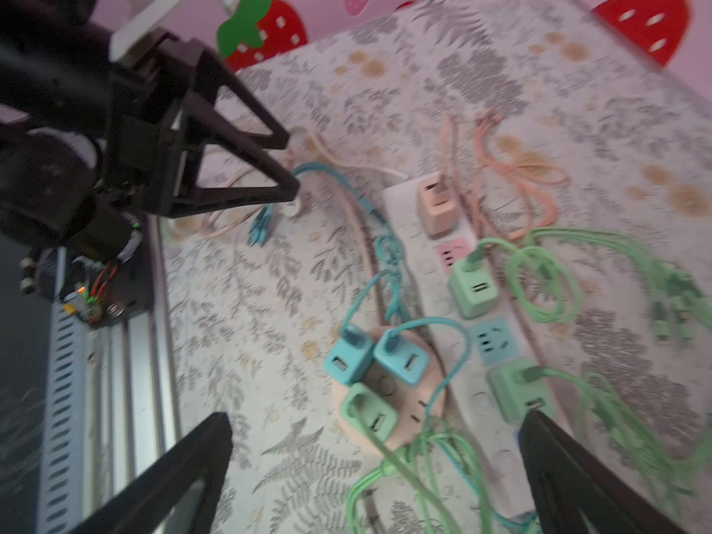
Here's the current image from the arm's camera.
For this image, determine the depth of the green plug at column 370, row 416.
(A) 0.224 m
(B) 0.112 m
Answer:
A
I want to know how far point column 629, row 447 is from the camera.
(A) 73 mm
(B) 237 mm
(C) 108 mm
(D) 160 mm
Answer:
B
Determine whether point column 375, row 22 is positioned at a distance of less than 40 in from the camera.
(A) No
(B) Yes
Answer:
B
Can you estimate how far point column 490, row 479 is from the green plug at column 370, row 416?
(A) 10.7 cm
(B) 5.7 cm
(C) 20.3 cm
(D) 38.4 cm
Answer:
A
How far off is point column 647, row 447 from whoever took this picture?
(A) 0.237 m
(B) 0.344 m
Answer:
A
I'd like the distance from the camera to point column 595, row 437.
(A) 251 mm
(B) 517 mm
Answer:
A
